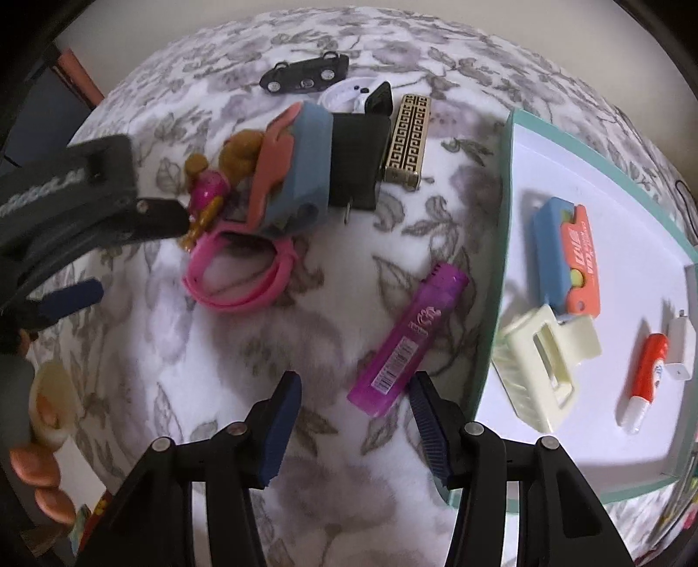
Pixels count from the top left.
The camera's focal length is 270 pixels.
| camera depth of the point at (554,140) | 120 millimeters |
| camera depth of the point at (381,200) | 140 millimeters |
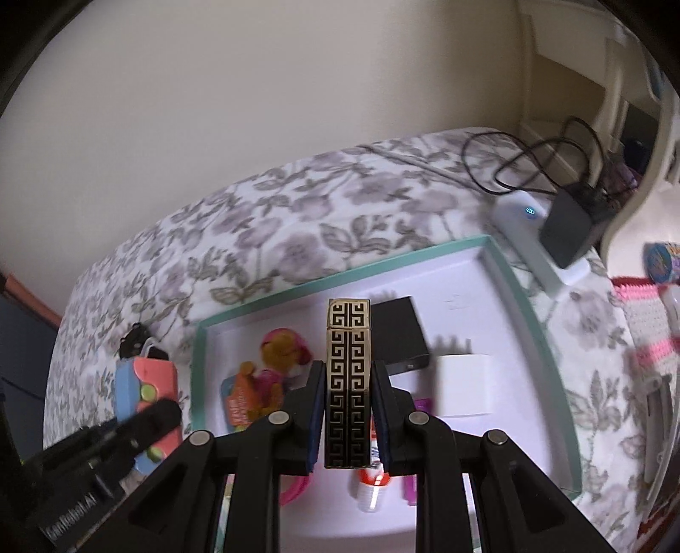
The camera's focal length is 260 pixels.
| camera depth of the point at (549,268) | 174 millimeters |
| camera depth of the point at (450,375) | 156 millimeters |
